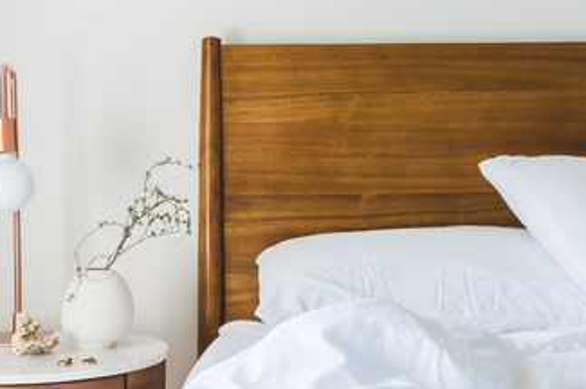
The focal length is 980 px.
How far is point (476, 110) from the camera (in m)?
1.81
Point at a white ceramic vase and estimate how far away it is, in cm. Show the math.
Location: (98, 310)
Opposite edges: (82, 348), (114, 271)
Apparent size = sqrt((114 - 82)^2 + (348 - 271)^2) = 83 px
Physical size: about 13.4 cm
Distance from the camera = focal length * physical size / apparent size = 980 * 13.4 / 83 = 158.2 cm
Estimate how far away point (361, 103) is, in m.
1.80
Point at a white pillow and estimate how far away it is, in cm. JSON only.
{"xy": [426, 278], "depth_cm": 148.5}
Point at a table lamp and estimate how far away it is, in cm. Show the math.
Location: (6, 189)
Opposite edges: (6, 344), (9, 67)
Apparent size = sqrt((9 - 6)^2 + (344 - 67)^2) = 277 px
Physical size: about 44.8 cm
Distance from the camera = focal length * physical size / apparent size = 980 * 44.8 / 277 = 158.5 cm
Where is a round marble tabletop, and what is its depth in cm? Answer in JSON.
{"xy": [26, 366], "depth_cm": 146.4}
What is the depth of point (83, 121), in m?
1.86
